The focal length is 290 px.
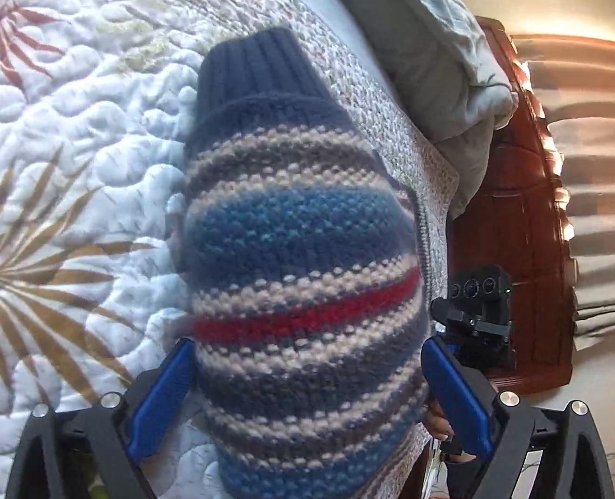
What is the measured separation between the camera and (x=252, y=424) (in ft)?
0.259

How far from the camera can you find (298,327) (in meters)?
0.082

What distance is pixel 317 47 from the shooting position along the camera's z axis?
0.855 ft

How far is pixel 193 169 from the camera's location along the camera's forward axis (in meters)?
0.100

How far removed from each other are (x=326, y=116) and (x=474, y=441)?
0.120 meters

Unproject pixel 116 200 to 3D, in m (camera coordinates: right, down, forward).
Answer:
(-0.073, -0.019, 0.091)

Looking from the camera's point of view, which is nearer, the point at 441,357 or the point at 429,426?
the point at 441,357

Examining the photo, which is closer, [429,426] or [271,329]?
[271,329]

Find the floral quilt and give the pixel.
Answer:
[53, 165]

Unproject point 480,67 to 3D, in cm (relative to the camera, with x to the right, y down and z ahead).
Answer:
(46.5, -49.9, 55.5)

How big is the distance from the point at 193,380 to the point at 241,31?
22.7 centimetres

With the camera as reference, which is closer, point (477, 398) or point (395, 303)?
point (477, 398)

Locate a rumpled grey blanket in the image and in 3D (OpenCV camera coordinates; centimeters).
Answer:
(431, 58), at (26.3, -41.2, 47.1)

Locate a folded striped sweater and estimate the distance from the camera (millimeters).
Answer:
[305,277], 84 millimeters

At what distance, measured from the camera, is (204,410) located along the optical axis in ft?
0.303

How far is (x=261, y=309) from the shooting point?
3.24 inches

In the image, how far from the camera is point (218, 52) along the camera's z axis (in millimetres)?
116

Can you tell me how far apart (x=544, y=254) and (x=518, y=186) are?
0.927ft

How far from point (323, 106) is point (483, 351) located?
0.269 meters

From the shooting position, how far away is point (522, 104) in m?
0.870
